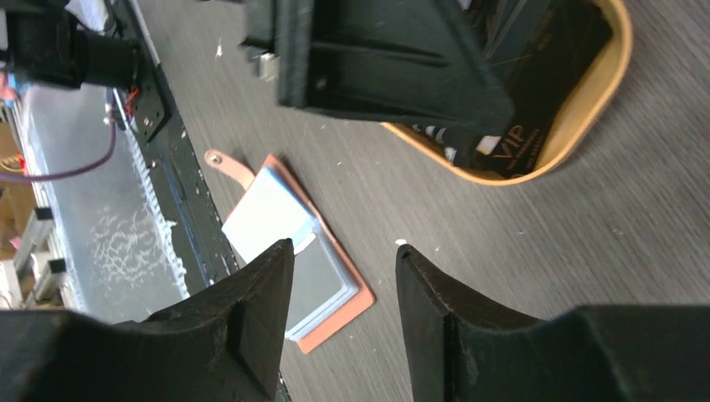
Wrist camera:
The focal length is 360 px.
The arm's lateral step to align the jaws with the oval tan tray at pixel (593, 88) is 5 in right.
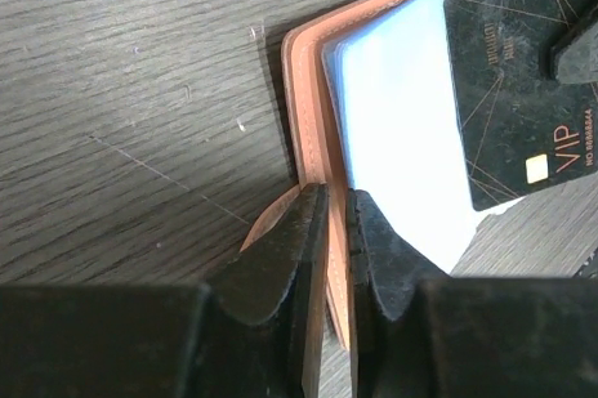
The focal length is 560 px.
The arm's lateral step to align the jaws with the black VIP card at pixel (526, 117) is 3 in right.
